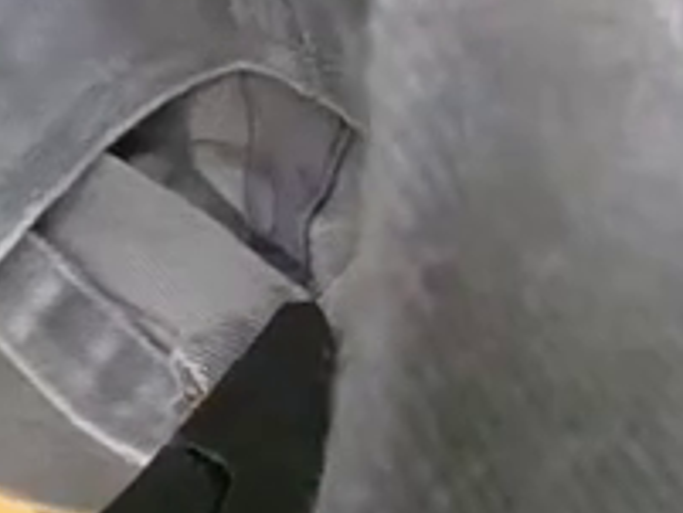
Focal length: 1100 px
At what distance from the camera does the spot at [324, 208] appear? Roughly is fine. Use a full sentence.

Measured from the camera, the spot at [324, 208] is 0.14 m away.

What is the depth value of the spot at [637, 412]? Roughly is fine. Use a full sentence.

The z-distance from the camera to the spot at [637, 412] is 0.06 m.

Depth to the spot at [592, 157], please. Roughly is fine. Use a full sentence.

From where the picture was taken, the spot at [592, 157] is about 0.07 m away.

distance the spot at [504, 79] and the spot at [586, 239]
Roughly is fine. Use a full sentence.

The direct distance between the spot at [504, 79] and the spot at [586, 239] works out to 0.01 m.

